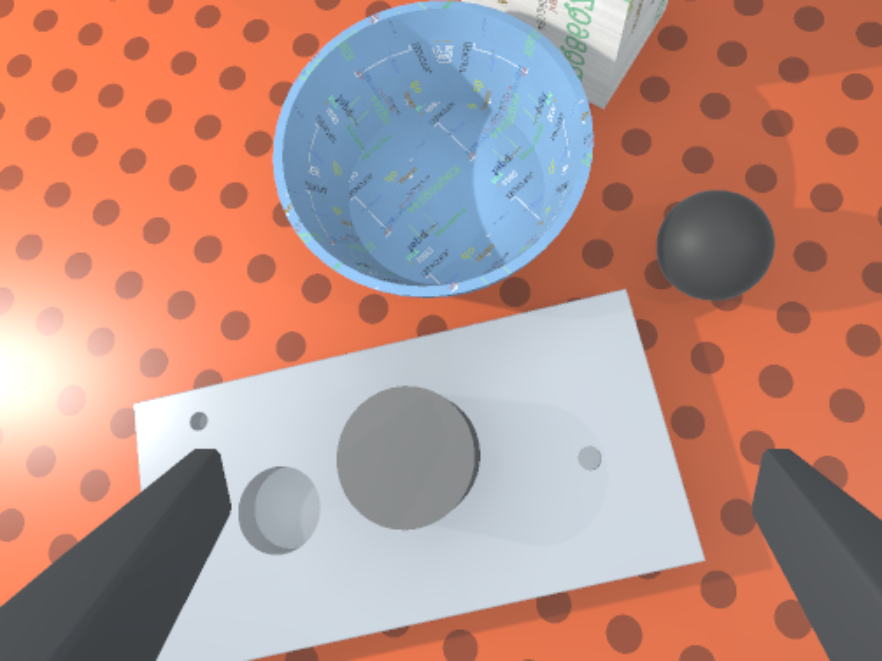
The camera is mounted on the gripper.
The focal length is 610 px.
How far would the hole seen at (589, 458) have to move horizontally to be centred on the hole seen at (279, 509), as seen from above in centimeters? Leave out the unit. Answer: 12.0
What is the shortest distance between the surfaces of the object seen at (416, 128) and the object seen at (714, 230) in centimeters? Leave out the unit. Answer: 3.6
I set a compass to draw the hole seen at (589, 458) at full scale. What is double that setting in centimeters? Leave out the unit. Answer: 0.9
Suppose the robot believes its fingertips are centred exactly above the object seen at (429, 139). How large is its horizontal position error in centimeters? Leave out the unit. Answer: 12.0
